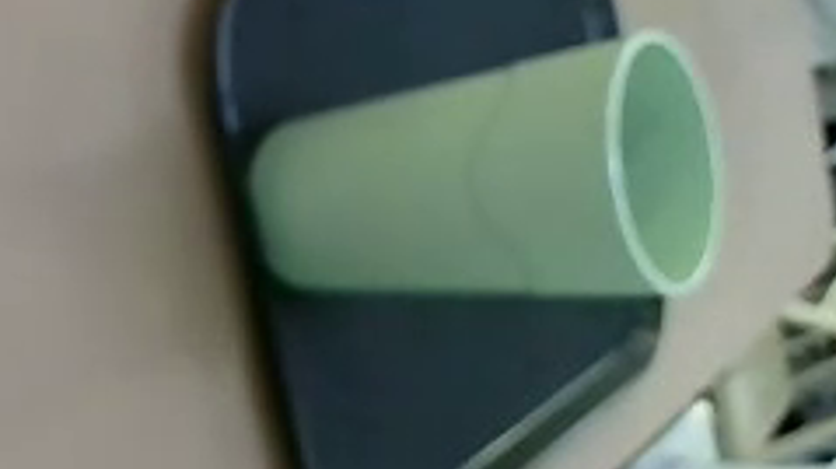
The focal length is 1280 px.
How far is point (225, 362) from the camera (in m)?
0.460
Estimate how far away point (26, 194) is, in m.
0.391
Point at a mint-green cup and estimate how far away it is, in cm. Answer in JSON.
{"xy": [550, 176], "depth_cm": 39.4}
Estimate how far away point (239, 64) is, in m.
0.481
